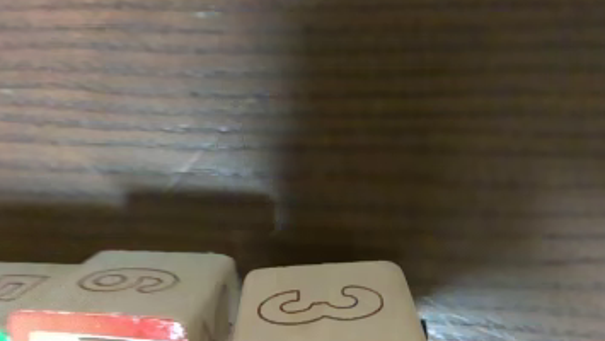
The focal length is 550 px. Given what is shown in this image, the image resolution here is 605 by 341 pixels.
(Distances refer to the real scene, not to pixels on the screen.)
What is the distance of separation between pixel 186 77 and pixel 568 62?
71 mm

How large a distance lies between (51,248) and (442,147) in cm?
8.4

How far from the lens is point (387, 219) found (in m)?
0.108

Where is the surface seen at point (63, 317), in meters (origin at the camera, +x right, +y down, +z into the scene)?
(-0.038, 0.023, 0.087)

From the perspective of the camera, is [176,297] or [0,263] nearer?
[176,297]

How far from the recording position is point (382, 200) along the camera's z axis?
108 mm

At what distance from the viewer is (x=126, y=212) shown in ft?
0.378

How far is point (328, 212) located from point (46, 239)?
0.061m

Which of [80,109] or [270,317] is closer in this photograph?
[270,317]

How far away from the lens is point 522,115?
10.2 cm

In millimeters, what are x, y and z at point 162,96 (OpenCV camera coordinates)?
(-27, -14, 110)

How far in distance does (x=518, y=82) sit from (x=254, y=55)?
0.049 m

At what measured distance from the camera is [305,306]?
0.090 metres

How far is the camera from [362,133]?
0.106 meters

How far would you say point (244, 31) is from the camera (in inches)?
4.16

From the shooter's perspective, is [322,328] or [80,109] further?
[80,109]

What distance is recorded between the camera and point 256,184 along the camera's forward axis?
111 mm

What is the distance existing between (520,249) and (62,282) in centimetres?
8.7

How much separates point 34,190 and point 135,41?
0.038 m

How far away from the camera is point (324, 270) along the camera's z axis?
102 mm

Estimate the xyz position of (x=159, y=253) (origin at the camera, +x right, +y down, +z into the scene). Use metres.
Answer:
(-0.029, 0.017, 0.114)
